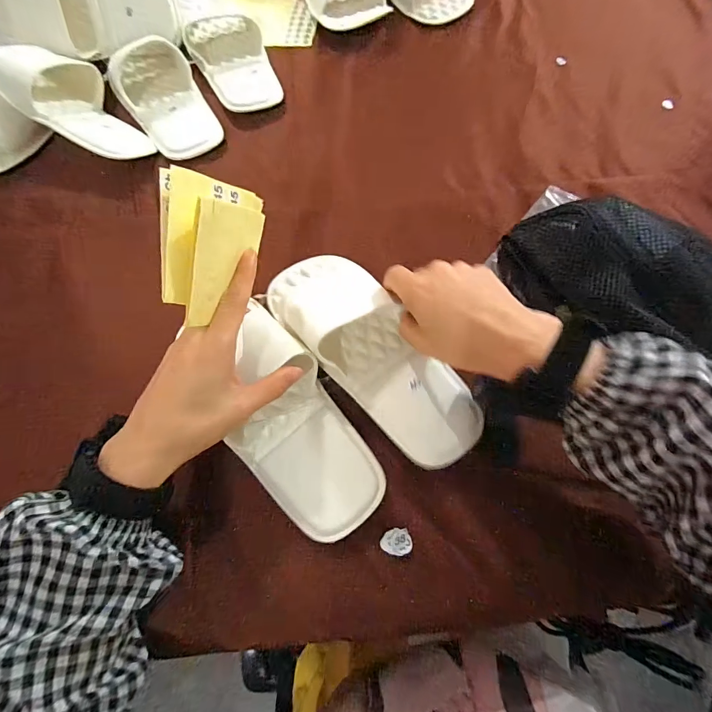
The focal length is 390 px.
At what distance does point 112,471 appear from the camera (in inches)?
9.74

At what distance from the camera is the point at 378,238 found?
434 millimetres

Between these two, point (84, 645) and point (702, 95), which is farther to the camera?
point (702, 95)

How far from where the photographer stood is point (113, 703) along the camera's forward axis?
0.846 feet

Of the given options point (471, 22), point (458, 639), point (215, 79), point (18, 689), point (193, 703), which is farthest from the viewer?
point (193, 703)

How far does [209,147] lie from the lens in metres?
0.480

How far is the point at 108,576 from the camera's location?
0.251 metres

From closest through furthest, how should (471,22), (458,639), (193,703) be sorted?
(458,639)
(471,22)
(193,703)

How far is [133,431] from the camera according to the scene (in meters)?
0.256

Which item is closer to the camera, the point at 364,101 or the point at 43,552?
the point at 43,552

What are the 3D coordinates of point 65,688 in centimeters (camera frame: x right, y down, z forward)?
(-17.7, 20.3, 23.6)

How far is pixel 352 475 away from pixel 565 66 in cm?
60.3

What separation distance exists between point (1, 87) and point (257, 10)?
357 millimetres

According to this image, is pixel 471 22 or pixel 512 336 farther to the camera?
pixel 471 22

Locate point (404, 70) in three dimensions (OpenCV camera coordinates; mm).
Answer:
(67, -393, 534)

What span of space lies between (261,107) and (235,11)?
20.8 cm

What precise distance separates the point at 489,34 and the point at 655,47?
0.229 metres

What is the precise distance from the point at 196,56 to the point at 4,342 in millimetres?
455

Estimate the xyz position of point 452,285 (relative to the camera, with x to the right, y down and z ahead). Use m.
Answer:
(0.069, -0.051, 0.279)

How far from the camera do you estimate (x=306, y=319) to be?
326 mm

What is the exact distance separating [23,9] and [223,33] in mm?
232

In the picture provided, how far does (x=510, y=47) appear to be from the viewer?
542 millimetres

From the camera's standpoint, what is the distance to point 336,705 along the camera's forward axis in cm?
33.2
